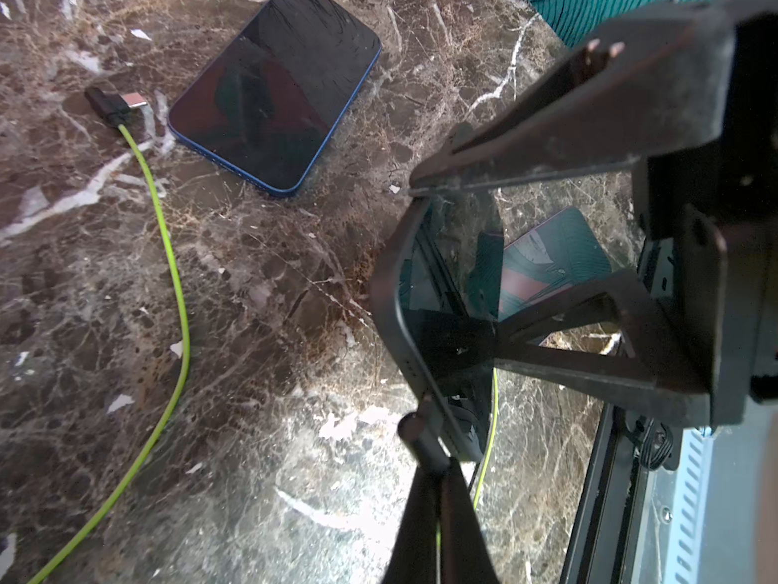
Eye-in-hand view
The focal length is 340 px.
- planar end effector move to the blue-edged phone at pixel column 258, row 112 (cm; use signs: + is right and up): (-10.5, 8.3)
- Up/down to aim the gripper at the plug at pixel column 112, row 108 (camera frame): up
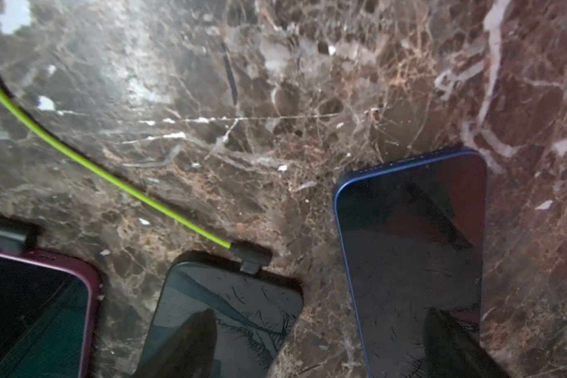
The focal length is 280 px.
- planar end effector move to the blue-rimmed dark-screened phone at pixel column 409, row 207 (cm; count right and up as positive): (4.2, 1.5)
